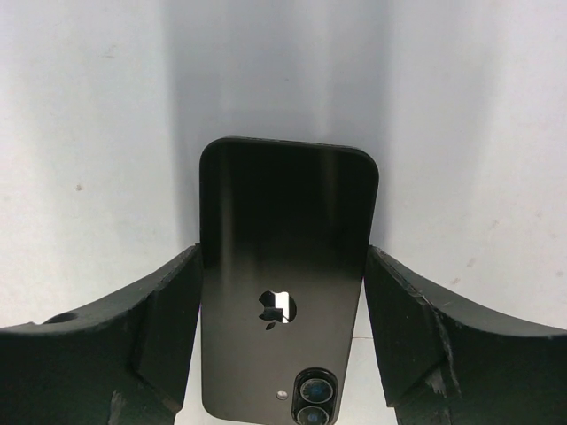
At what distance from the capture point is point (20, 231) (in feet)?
0.521

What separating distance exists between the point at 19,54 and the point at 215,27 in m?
0.079

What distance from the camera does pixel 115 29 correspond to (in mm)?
129

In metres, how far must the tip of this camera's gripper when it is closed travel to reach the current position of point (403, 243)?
0.052

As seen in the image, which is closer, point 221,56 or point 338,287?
point 221,56

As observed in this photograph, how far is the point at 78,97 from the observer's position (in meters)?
0.138

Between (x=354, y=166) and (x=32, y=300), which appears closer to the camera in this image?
(x=354, y=166)

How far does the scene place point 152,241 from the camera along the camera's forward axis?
6.17 inches

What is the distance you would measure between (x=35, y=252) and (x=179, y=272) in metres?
0.097

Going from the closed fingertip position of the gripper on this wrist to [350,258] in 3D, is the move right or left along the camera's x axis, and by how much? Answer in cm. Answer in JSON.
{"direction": "right", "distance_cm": 2.8}

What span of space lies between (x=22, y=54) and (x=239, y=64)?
8.5cm

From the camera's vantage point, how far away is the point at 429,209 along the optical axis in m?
0.145

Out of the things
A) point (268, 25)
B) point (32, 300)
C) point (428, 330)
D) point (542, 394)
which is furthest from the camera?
point (32, 300)

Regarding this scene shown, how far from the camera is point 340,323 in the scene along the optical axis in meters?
0.157

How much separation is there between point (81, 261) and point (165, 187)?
0.058 metres

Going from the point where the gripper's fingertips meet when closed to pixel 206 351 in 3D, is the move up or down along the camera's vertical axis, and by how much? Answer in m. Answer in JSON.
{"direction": "down", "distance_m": 0.048}

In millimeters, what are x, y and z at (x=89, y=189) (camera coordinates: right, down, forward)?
(-86, -11, 150)

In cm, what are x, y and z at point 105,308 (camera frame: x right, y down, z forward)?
(-4.4, 2.3, 8.3)

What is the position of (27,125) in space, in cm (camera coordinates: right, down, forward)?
(-10.8, -3.7, 14.2)

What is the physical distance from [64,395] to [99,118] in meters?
0.114

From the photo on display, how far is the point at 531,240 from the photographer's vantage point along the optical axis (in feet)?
0.482

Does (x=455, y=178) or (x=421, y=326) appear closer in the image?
(x=421, y=326)

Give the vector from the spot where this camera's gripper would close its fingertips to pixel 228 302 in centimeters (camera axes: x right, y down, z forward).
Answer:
(-2.5, 2.2, 0.5)

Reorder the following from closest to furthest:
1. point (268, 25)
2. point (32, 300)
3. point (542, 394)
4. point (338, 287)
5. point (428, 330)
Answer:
point (542, 394) → point (428, 330) → point (268, 25) → point (338, 287) → point (32, 300)

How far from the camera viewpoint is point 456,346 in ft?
0.225

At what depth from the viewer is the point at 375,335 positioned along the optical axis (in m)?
0.133
